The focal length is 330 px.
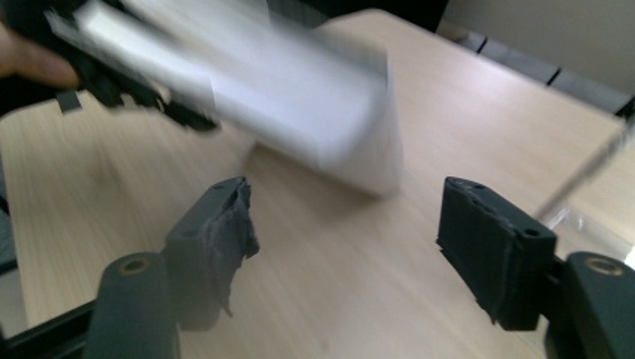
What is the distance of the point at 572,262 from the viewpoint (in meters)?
0.062

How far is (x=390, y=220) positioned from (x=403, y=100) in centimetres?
18.3

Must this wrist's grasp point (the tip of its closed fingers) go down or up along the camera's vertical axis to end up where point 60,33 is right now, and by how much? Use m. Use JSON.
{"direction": "up", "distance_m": 0.089}

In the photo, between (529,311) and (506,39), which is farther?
(506,39)

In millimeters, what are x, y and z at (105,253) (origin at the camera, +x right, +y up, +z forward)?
(-162, -57, 248)

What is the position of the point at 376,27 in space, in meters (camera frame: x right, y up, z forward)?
(0.100, 0.253, 0.542)

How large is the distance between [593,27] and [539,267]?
1.600 meters

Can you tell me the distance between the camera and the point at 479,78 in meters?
0.446

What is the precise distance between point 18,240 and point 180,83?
0.210m

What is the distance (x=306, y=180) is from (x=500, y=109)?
26.8cm

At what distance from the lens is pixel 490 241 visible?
0.252ft

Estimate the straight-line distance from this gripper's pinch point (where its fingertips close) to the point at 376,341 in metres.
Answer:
0.144

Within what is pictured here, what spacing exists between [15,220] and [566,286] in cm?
35.7

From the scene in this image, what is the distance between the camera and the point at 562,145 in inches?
14.03

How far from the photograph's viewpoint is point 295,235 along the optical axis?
0.265 meters

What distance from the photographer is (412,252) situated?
0.258 meters

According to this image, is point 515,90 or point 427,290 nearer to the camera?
point 427,290

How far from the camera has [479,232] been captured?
81 mm

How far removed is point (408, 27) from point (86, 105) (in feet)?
1.594

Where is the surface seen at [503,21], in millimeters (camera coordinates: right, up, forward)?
(826, 697, 1428)

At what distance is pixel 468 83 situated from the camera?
0.436m

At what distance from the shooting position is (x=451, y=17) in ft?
5.294

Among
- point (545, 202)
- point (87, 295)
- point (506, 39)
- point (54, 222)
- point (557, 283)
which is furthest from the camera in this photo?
point (506, 39)

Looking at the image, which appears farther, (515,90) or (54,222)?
(515,90)

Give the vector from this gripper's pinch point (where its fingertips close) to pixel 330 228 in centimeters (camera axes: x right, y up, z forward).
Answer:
(0.2, -3.4, 15.9)

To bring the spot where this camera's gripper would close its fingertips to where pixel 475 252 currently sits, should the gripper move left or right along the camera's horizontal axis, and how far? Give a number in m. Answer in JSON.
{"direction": "right", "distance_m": 0.032}

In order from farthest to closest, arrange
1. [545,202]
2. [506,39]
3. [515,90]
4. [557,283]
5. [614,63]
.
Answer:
1. [506,39]
2. [614,63]
3. [515,90]
4. [545,202]
5. [557,283]
